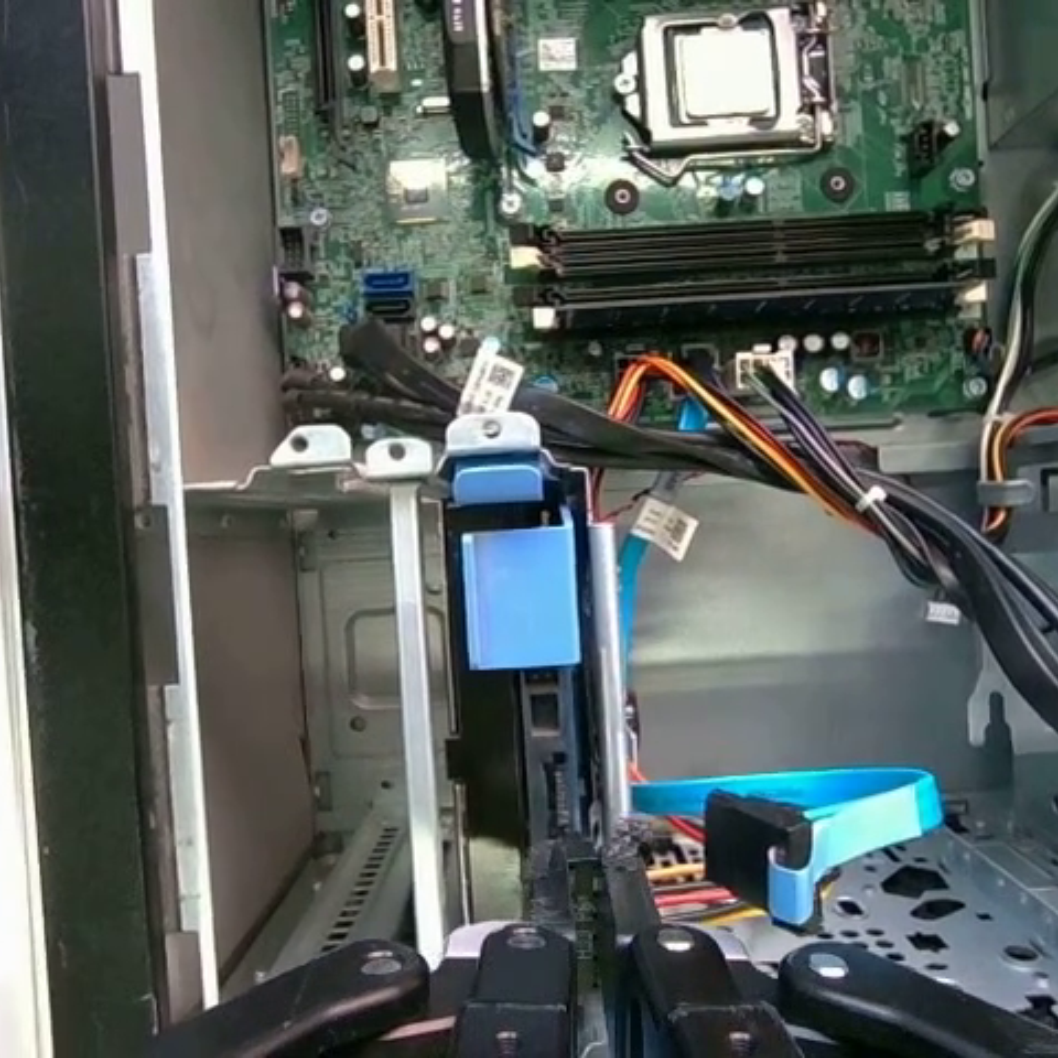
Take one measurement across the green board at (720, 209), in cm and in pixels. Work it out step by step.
Physical size ≈ 23.9 cm
Opposite edges: (278, 209), (975, 209)
Apparent size = 975 - 278 = 697 px
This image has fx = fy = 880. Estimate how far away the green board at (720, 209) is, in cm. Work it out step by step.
Distance from the camera = focal length * physical size / apparent size = 880 * 23.9 / 697 = 30.2 cm
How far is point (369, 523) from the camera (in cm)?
31.9
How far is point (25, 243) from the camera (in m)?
0.147
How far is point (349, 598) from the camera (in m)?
0.320
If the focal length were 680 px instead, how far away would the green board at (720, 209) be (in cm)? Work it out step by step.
Distance from the camera = focal length * physical size / apparent size = 680 * 23.9 / 697 = 23.3 cm
